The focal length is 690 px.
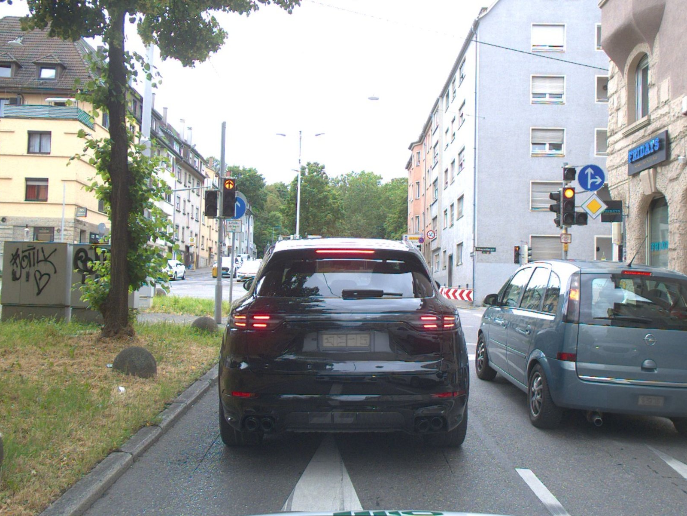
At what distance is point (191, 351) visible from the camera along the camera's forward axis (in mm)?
9873

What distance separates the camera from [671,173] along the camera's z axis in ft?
47.8

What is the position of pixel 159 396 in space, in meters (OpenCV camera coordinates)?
(-1.84, 1.32, 6.95)

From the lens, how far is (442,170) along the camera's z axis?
50.4m

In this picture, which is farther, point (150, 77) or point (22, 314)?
point (22, 314)

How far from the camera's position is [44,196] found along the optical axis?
154 feet

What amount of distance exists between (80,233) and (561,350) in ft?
149

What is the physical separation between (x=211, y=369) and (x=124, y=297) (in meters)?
1.97

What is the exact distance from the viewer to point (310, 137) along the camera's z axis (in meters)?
47.1

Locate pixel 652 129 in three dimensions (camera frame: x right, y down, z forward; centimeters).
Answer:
(697, -276, 1551)

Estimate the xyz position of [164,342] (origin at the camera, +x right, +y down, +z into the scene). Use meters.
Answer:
(-2.58, 1.17, 10.06)

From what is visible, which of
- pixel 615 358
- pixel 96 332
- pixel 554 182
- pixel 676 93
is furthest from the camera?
pixel 554 182

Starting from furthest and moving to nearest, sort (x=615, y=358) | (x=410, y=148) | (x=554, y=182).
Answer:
1. (x=410, y=148)
2. (x=554, y=182)
3. (x=615, y=358)

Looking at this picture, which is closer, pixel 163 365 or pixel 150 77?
pixel 163 365

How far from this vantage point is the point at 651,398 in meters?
6.09

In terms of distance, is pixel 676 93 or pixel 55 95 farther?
pixel 55 95

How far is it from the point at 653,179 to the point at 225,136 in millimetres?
9594

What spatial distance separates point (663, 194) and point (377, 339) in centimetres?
1285

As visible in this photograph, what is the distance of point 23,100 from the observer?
1966 inches

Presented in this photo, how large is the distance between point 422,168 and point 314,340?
5961cm

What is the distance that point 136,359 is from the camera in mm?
7724

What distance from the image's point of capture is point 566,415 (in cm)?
637

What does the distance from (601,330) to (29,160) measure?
154 ft
